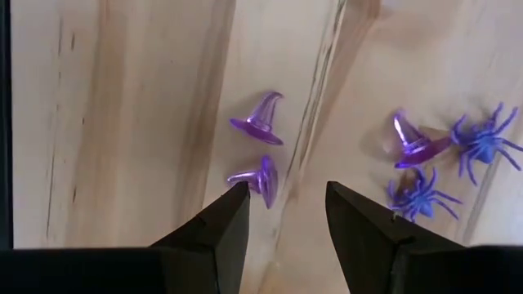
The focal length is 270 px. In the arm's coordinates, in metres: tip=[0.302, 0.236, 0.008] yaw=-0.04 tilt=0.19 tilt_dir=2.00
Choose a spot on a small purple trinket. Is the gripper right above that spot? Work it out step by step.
Small purple trinket: at (422, 148)
Spot straight below the gripper: (291, 181)
Error right in the image ~ 0.056 m
Error up in the image ~ 0.017 m
Image right, in the arm's axes = (cos(yaw), sin(yaw)) = (cos(-0.04), sin(-0.04)) = (0.999, -0.040)
Image up, in the arm's axes = (-sin(yaw), cos(yaw)) = (0.040, 0.999)
Move = error right * image right + error up * image up = 0.056 * (0.999, -0.040) + 0.017 * (0.040, 0.999) = (0.057, 0.015) m
Goal = tip + move = (0.302, 0.236) + (0.057, 0.015) = (0.359, 0.251) m
Distance to move = sqrt(0.057**2 + 0.015**2) = 0.059 m
Lined up (within 0.02 m)? 0.059 >= 0.02, so no
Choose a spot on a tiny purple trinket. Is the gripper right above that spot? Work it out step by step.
Tiny purple trinket: at (257, 126)
Spot straight below the gripper: (291, 181)
Error right in the image ~ -0.016 m
Error up in the image ~ 0.025 m
Image right, in the arm's axes = (cos(yaw), sin(yaw)) = (cos(-0.04), sin(-0.04)) = (0.999, -0.040)
Image up, in the arm's axes = (-sin(yaw), cos(yaw)) = (0.040, 0.999)
Move = error right * image right + error up * image up = -0.016 * (0.999, -0.040) + 0.025 * (0.040, 0.999) = (-0.015, 0.026) m
Goal = tip + move = (0.302, 0.236) + (-0.015, 0.026) = (0.287, 0.262) m
Distance to move = sqrt((-0.015)**2 + 0.026**2) = 0.030 m
Lined up (within 0.02 m)? 0.030 >= 0.02, so no
